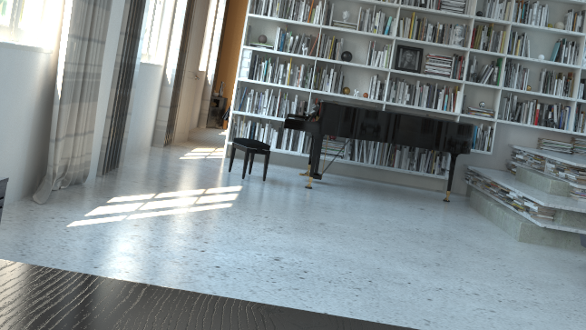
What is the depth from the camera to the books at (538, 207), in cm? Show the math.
Opposite edges: (524, 204), (555, 212)
Real size across the view ≈ 26.2 cm
Size in the image = √((555 - 524)² + (212 - 204)²) = 32 px
Focal length ≈ 800 px
Depth = focal length · real size / size in the image = 800 · 26.2 / 32 = 655.0 cm
